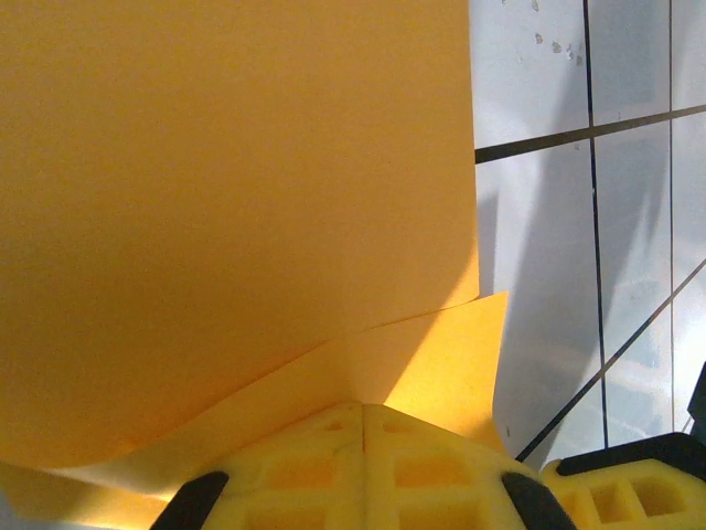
From the wrist cam's point of view, where is the paper @ (x=221, y=200) relative to the gripper's aim, horizontally and vertically? Use a full sentence.
Answer:
For a straight-on approach to the paper @ (x=221, y=200), shift the end effector 0.022 m left and 0.051 m up.
Compute the depth of the paper @ (x=221, y=200) in camera coordinates. Use a full sentence.
Answer:
The distance from the camera to the paper @ (x=221, y=200) is 0.071 m.
